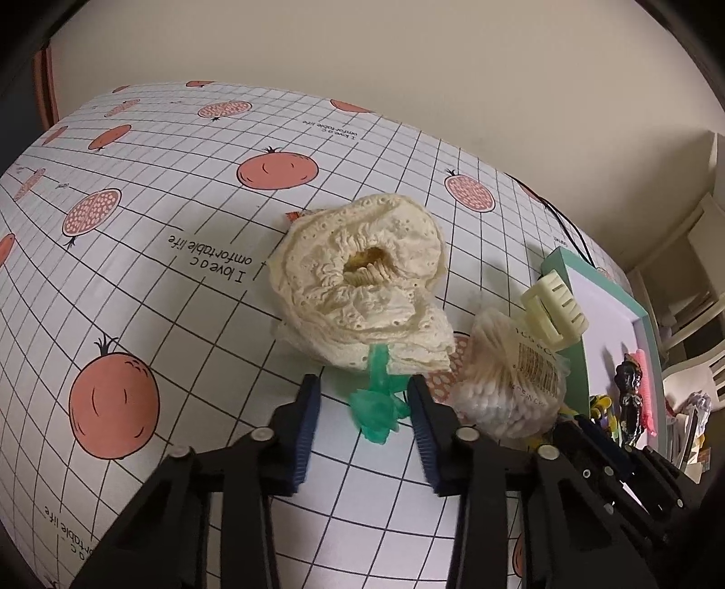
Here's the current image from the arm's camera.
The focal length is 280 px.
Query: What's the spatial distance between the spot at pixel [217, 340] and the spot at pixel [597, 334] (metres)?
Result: 0.336 m
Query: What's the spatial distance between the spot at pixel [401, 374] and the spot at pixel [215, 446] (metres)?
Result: 0.095 m
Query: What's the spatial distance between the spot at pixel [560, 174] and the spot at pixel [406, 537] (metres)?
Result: 0.522 m
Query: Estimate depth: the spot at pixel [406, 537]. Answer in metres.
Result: 0.106 m
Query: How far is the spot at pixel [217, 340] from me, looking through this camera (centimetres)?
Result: 13.3 cm
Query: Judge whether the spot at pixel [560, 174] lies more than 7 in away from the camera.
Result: Yes
